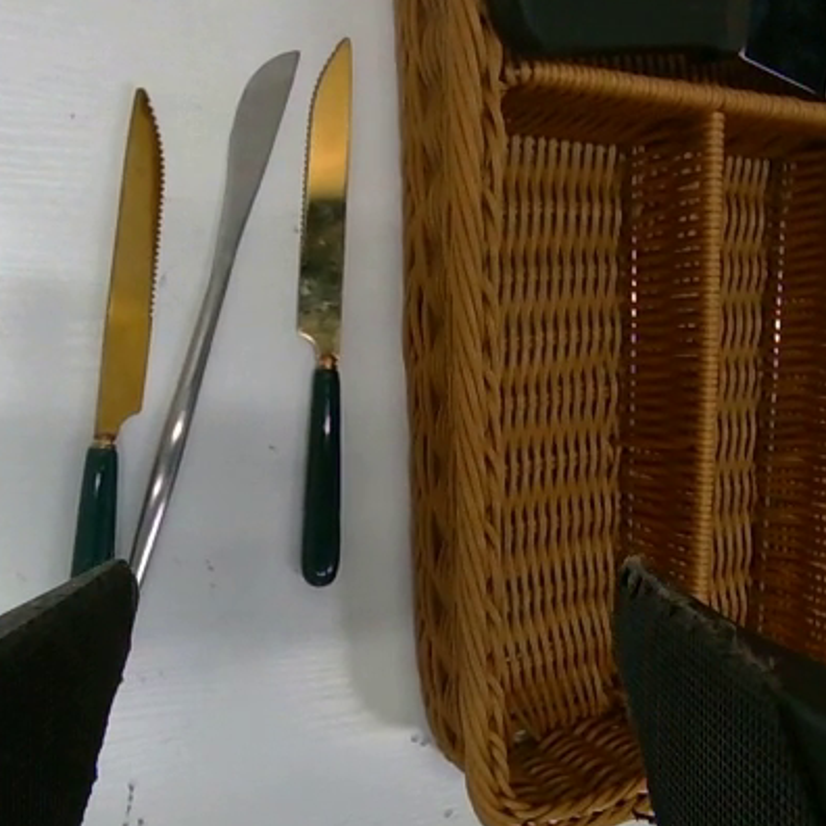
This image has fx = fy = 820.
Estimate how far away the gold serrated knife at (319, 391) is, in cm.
29.2
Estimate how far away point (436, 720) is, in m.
0.325
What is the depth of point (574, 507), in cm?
34.7
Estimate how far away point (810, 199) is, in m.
0.351
